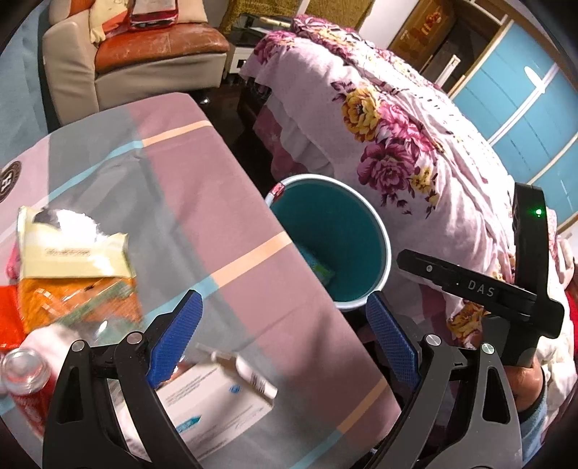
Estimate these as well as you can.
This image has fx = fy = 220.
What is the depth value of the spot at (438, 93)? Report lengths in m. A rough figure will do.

around 1.00 m

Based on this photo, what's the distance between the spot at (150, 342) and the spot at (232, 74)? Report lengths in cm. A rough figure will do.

around 156 cm

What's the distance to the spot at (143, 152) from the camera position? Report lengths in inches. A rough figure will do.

around 9 in

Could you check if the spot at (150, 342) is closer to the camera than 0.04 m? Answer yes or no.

no

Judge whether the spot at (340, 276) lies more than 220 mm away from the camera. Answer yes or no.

yes

